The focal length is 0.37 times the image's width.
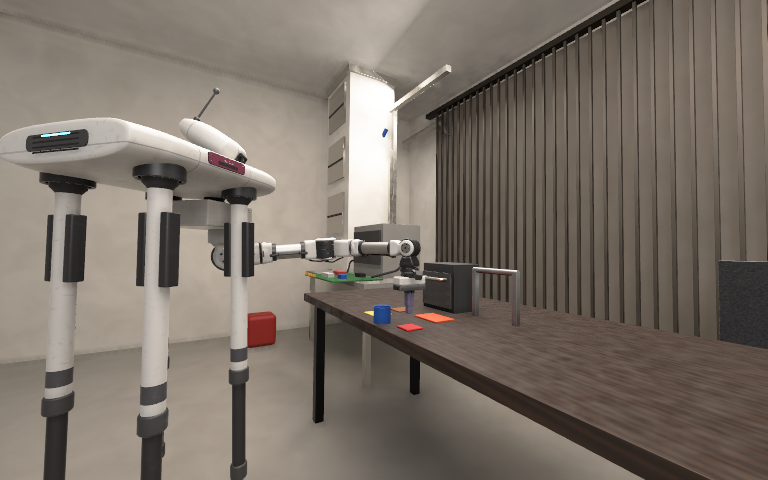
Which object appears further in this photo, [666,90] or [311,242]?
[666,90]

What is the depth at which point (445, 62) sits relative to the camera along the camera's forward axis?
345.6 centimetres

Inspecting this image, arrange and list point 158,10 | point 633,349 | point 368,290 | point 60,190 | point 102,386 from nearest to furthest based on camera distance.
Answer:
point 60,190
point 633,349
point 368,290
point 102,386
point 158,10

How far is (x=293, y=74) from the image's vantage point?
12.229ft

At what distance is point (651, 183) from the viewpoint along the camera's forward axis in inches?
88.99

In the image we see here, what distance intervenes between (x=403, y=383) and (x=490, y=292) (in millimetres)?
1503

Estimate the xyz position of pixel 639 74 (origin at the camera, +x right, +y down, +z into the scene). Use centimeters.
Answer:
(195.4, -126.6, 233.9)

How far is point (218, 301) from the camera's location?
3.62 m

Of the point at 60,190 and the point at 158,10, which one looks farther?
the point at 158,10

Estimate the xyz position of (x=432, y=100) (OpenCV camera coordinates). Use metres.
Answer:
(0.688, -1.979, 4.340)

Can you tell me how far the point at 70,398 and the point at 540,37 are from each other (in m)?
4.05

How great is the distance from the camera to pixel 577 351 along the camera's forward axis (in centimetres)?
87.6

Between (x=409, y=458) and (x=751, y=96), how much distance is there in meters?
2.90

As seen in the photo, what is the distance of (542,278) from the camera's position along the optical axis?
9.729ft

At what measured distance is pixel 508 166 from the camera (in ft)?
10.65

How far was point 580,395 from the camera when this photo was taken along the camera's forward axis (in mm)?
609

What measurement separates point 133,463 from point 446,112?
4320 mm

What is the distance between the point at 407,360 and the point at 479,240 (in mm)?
1635

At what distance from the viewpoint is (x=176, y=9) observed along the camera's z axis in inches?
107.31

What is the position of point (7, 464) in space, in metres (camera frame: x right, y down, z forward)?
(-1.831, 1.092, 1.487)

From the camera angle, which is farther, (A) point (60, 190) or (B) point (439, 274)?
(B) point (439, 274)

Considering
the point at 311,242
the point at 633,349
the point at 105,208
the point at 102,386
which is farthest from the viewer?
the point at 105,208

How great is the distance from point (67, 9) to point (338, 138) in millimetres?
2627
